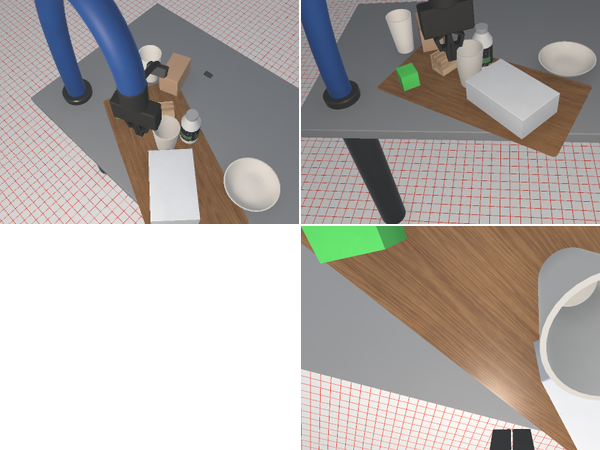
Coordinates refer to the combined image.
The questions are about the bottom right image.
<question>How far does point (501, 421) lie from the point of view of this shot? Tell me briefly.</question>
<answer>Looks like 108.7 cm.</answer>
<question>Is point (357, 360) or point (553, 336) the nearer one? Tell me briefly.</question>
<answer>Point (553, 336) is closest.</answer>
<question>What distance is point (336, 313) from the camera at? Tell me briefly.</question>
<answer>It's roughly 25.5 cm from the lens.</answer>
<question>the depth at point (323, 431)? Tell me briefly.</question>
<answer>It's about 126.3 cm away.</answer>
